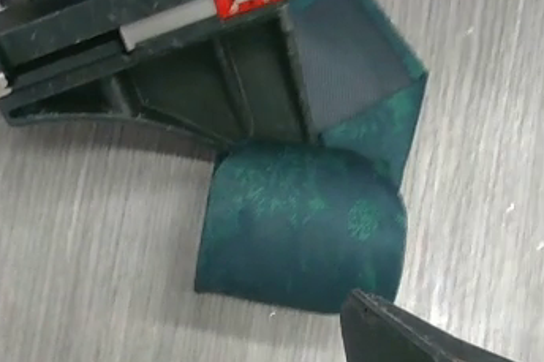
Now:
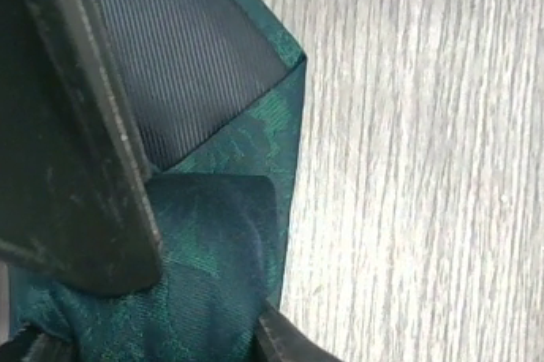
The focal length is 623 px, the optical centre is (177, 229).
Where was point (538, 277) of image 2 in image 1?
[534, 265]
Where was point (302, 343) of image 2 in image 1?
on the gripper
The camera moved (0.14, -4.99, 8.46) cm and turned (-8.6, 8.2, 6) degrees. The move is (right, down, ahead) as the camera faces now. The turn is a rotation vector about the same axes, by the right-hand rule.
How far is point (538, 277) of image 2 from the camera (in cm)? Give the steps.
Same point in image 1: (534, 265)
Lens distortion: small
Without the rotation = (534, 265) rotated by (8.6, -8.2, -6) degrees = (423, 141)
Parallax in y = 141 − 277 = -136 px
Pixels from centre = 141 − 229 = -88 px
Depth = (focal length × move down − pixels from centre × move ahead) ÷ parallax = (623 × (-4.99) − (-88) × 8.46) ÷ (-136) = (-3108.77 − (-744.48)) ÷ (-136) = -2364.29 ÷ (-136) = 17.4 cm
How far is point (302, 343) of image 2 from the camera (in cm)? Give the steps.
Same point in image 1: it moves with the camera, so can't triangulate
Estimated depth ≈ 10.7 cm
